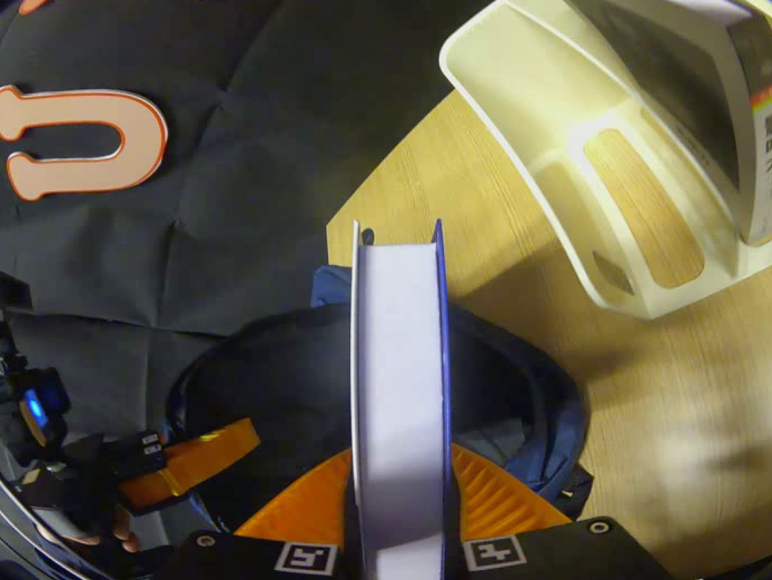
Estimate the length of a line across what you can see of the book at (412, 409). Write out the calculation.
Physical size ≈ 3.2 cm
Opposite edges: (352, 411), (448, 409)
Size in pixels = sqrt((448 - 352)^2 + (411 - 409)^2) = 96 px
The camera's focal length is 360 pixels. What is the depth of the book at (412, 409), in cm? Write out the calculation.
Distance from the camera = focal length * physical size / size in pixels = 360 * 3.2 / 96 = 12.0 cm
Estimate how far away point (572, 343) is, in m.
0.31
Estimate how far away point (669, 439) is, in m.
0.20
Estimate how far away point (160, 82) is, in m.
0.30
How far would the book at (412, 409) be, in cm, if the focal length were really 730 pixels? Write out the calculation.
Distance from the camera = focal length * physical size / size in pixels = 730 * 3.2 / 96 = 24.3 cm
